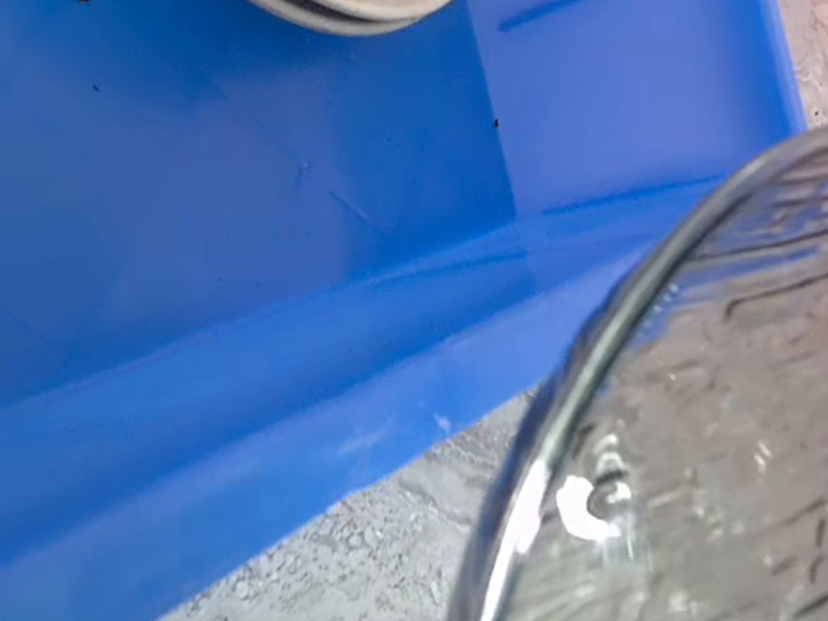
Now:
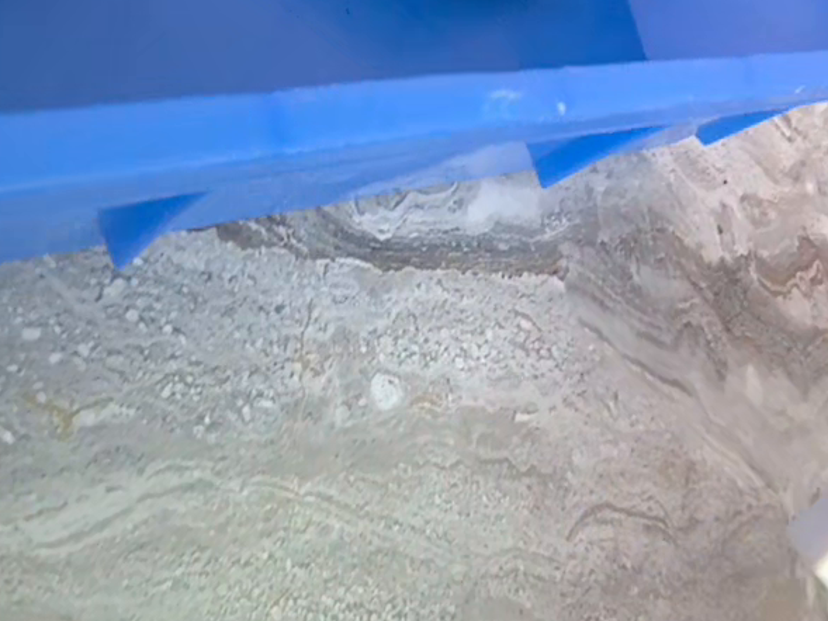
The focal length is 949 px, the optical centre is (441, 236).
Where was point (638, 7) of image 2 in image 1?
[494, 68]
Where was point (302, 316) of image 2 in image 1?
hidden
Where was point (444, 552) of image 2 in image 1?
out of view
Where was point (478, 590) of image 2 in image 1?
out of view
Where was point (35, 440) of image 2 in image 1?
out of view
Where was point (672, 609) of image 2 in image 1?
out of view
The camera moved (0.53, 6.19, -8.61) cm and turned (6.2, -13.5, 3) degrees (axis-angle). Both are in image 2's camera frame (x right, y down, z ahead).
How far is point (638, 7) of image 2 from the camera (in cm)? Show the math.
Same point in image 1: (494, 68)
Lens distortion: small, but non-square pixels can throw off triangulation
Estimated depth: about 39.2 cm
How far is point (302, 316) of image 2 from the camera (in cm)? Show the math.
Same point in image 1: hidden, so can't triangulate
Estimated depth: about 26.8 cm
